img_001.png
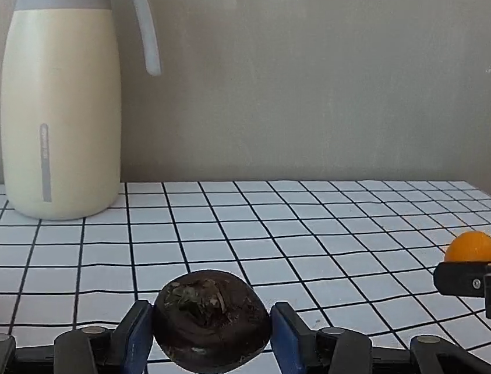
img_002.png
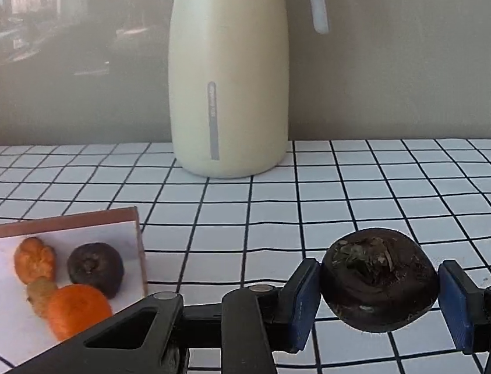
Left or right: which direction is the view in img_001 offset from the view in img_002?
Right

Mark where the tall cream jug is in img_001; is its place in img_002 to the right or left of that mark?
Right

